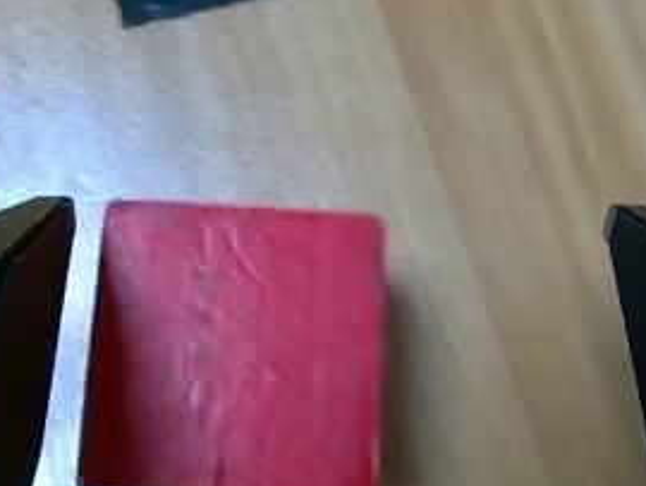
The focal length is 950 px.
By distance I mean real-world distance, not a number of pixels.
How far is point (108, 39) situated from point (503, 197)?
79 millimetres

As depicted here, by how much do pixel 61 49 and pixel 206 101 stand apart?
0.030m

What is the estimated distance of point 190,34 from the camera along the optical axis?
17.7cm

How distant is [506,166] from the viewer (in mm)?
169

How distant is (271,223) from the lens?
119mm

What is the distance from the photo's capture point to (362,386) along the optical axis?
114 millimetres

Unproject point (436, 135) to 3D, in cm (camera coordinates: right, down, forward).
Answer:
(2.0, -2.0, 17.1)

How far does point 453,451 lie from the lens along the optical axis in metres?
0.154

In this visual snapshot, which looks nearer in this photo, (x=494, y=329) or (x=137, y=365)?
(x=137, y=365)

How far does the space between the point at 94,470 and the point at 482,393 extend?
0.069 m

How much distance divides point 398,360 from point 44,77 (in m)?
0.083

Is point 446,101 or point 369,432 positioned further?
point 446,101

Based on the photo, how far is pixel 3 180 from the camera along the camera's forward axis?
0.553 feet

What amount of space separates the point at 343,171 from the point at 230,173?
2.0cm

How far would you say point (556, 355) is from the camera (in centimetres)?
15.8

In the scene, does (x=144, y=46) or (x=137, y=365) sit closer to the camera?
(x=137, y=365)

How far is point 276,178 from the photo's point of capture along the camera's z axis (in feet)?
0.556

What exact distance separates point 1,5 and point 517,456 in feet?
0.408

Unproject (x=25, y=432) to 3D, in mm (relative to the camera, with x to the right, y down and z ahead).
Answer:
(-33, 21, 103)

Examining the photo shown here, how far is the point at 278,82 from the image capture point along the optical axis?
17.4 centimetres

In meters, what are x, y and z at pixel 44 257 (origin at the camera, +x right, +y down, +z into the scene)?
(-0.033, 0.002, 0.111)
